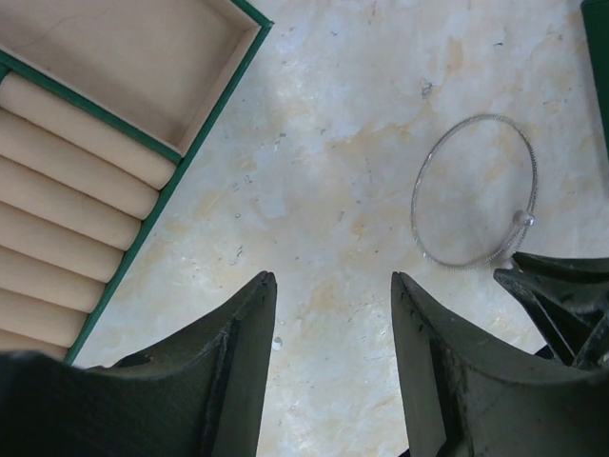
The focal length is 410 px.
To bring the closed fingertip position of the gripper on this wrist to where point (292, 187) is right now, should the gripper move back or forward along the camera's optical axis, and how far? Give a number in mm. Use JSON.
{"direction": "forward", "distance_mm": 70}

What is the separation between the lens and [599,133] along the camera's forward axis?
299 mm

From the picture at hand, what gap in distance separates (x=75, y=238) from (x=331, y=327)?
0.499 ft

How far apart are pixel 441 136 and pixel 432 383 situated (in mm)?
193

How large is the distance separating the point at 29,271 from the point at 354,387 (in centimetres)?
20.7

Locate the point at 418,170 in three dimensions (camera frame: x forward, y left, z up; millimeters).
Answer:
(247, -69, 35)

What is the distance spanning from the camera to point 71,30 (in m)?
0.16

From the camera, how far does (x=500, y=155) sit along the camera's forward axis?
26.7cm

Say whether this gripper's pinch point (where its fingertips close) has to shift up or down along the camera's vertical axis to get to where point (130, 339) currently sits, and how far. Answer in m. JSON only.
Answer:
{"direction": "down", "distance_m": 0.037}

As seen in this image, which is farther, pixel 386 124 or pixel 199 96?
pixel 386 124

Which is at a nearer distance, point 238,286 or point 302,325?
point 238,286

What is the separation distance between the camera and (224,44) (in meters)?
0.18

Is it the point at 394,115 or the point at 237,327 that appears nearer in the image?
the point at 237,327

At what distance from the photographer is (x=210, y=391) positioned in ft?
0.24

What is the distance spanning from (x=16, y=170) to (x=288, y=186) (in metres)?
0.12

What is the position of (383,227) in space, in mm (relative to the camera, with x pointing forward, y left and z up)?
(250, -49, 1)

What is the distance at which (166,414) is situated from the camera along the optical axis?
5.5 centimetres

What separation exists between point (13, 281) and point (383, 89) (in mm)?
192

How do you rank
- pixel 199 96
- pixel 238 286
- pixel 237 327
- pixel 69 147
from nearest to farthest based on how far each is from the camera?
pixel 237 327 → pixel 69 147 → pixel 199 96 → pixel 238 286

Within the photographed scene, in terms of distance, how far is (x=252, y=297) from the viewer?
115 mm

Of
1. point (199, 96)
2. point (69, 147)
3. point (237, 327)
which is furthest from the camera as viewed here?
point (199, 96)

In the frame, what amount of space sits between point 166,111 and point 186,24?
0.04 metres

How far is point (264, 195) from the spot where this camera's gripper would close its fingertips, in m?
0.08

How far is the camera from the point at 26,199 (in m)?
0.16

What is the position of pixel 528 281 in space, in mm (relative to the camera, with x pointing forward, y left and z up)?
(256, -145, -34)

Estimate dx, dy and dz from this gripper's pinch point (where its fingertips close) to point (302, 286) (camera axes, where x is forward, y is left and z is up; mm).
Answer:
(92, 11, -14)

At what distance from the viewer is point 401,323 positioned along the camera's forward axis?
12.1 centimetres
